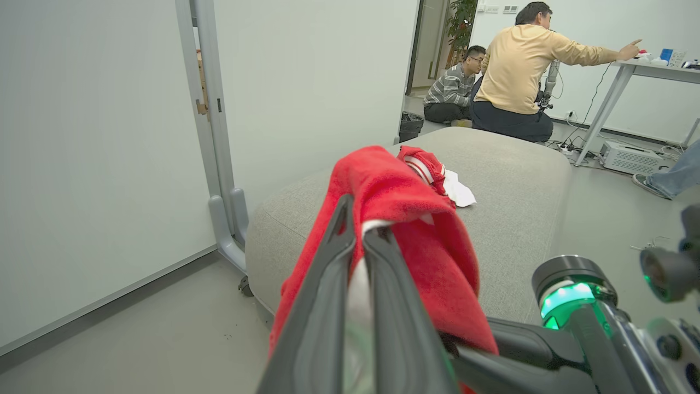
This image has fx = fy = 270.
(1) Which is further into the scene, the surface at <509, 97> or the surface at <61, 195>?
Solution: The surface at <509, 97>.
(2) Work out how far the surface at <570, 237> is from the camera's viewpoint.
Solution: About 43.9 inches.
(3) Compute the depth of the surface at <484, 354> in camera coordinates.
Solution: About 3.9 inches.
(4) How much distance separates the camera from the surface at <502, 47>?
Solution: About 69.0 inches.
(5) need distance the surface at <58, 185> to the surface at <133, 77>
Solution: About 9.9 inches.
